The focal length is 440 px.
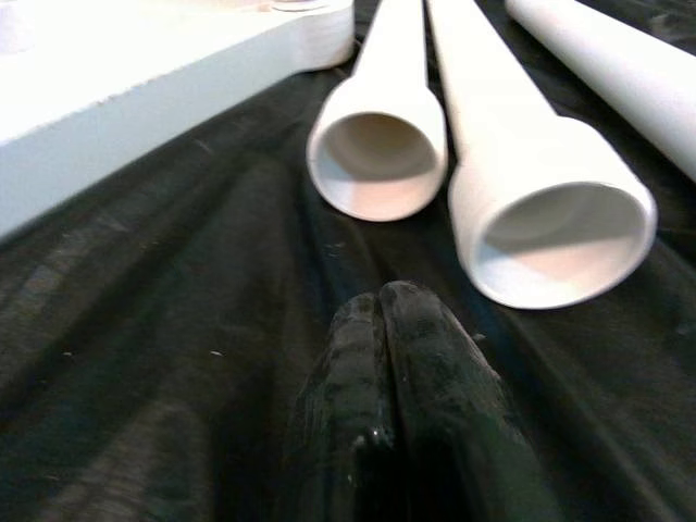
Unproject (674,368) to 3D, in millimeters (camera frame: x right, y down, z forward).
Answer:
(89, 31, 120)

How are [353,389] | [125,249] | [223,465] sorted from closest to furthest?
[353,389] → [223,465] → [125,249]

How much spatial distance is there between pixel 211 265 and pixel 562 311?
4.60 inches

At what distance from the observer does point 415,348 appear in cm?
6.6

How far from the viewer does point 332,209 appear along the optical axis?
0.570 ft

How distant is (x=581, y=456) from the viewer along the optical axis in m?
0.107

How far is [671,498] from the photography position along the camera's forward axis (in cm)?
9.7

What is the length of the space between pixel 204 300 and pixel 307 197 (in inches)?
2.44

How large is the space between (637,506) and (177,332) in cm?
12.6

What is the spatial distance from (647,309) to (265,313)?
119 millimetres

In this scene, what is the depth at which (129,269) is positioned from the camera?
15.4 centimetres

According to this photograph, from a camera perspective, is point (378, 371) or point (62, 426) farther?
point (62, 426)

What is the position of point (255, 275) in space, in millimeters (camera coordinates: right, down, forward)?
(-32, 7, 154)

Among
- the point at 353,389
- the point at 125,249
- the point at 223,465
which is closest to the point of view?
the point at 353,389

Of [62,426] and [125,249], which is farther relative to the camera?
[125,249]

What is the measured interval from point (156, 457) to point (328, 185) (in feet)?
0.339

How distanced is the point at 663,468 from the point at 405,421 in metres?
0.081

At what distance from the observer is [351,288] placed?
148 millimetres

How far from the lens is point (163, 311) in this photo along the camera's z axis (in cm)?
14.0

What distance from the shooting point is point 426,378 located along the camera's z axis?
61 mm

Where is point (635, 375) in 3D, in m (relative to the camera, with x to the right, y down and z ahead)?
(0.078, 0.032, 0.119)

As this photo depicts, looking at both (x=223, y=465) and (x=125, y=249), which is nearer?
(x=223, y=465)

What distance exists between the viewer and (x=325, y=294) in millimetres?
145
